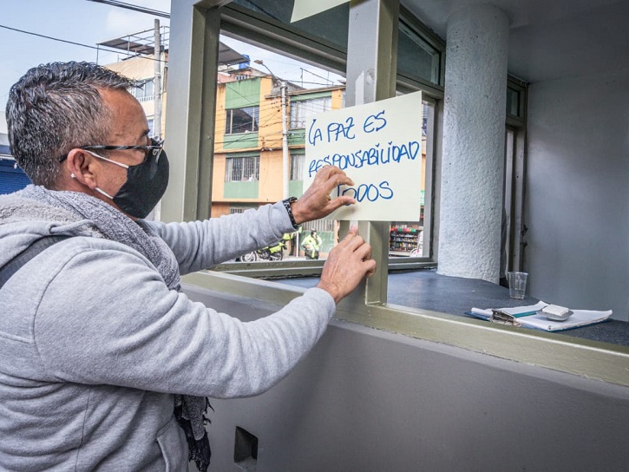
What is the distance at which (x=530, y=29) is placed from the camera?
11.0 feet

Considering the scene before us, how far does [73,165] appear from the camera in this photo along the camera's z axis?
99cm

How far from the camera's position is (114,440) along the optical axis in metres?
0.87

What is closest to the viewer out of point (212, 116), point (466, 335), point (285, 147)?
point (466, 335)

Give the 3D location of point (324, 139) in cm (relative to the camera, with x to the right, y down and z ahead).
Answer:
(3, -30, 136)

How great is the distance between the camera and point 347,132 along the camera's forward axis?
1.29 metres

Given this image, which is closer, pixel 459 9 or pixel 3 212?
pixel 3 212

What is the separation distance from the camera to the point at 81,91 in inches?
37.9

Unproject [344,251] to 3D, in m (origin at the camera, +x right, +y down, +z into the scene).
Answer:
(0.08, 0.04, 1.18)

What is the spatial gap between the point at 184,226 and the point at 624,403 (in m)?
1.26

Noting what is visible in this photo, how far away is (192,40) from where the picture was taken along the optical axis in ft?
6.37

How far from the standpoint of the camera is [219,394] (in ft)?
2.82

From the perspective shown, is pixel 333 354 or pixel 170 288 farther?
pixel 333 354

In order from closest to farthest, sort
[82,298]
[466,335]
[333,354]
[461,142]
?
[82,298] → [466,335] → [333,354] → [461,142]

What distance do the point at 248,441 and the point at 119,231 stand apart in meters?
1.09

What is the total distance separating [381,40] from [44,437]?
1.26 metres

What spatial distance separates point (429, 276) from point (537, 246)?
190 centimetres

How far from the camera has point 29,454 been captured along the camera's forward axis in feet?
2.80

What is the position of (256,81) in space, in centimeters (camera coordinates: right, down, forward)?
(-276, -727, 2076)

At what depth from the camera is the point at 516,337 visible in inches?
38.5

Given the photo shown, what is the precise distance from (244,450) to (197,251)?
2.64 ft

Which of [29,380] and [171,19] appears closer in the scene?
[29,380]

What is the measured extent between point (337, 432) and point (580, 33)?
346 centimetres
